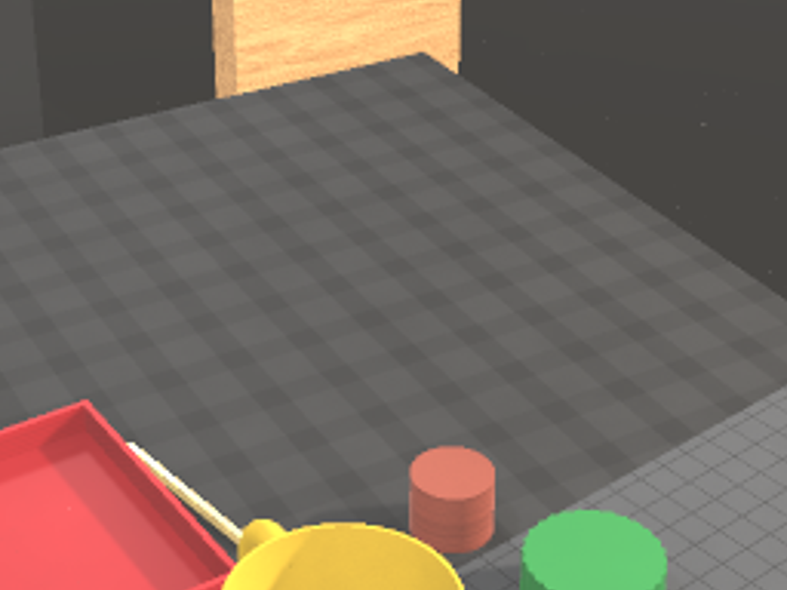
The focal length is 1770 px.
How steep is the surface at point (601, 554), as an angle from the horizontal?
0 degrees
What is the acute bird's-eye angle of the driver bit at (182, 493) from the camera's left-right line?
48 degrees
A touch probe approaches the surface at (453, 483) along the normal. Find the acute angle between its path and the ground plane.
88 degrees
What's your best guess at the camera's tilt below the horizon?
32 degrees
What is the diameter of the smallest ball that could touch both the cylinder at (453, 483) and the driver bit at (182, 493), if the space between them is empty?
6 cm
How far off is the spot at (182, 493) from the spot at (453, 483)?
11 cm
